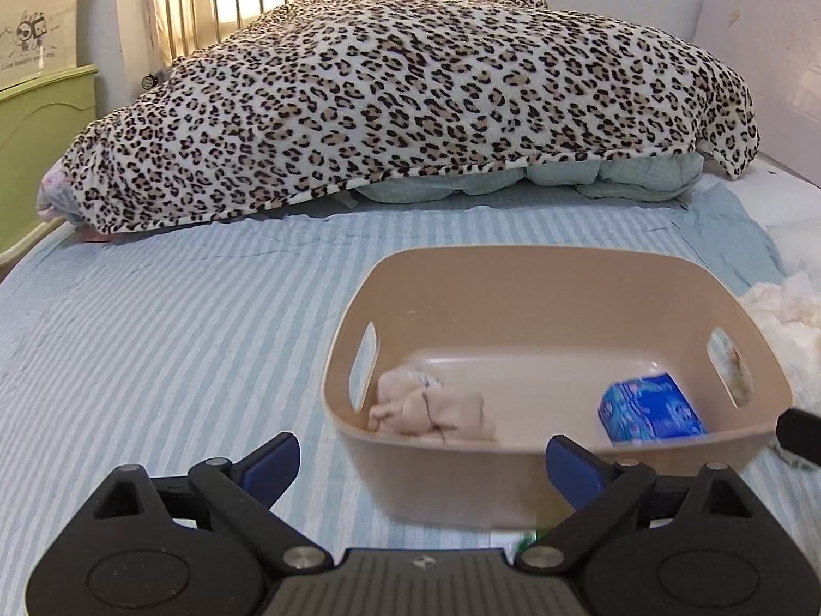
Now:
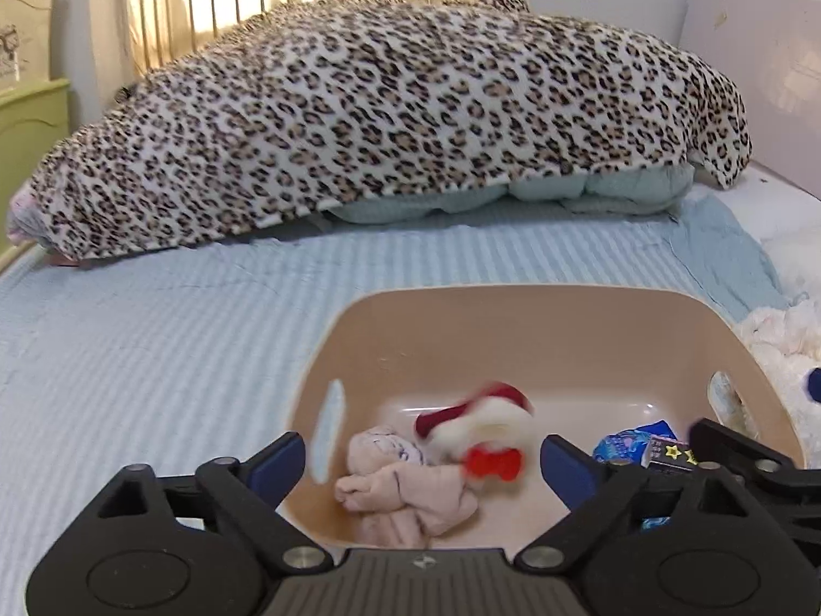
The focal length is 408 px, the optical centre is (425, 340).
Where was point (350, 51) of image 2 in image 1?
[379, 41]
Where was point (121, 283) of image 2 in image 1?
[155, 255]
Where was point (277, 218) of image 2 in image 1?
[308, 195]
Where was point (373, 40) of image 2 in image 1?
[400, 32]
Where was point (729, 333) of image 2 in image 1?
[727, 296]
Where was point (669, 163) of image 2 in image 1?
[678, 151]
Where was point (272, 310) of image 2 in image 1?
[305, 276]
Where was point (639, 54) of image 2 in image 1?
[650, 48]
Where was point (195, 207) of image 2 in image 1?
[229, 184]
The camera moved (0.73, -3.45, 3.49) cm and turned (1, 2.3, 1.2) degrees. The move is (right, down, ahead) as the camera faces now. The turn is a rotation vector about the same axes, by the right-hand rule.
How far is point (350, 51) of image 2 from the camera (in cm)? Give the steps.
Match in image 1: (379, 41)
Lens distortion: too large to triangulate
Depth ≈ 48.0 cm
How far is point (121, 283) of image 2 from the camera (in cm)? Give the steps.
Match in image 1: (155, 255)
Lens distortion: too large to triangulate
Depth ≈ 54.1 cm
